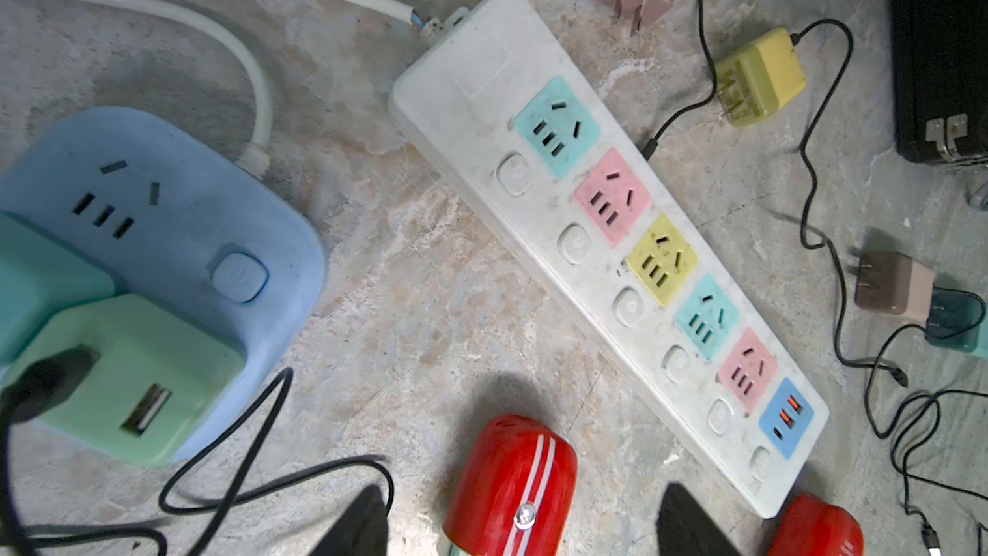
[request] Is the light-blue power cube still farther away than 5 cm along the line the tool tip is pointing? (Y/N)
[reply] Y
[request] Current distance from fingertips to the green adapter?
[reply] 10.5 cm
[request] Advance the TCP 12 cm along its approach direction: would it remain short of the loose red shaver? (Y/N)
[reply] N
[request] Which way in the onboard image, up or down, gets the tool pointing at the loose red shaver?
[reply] down
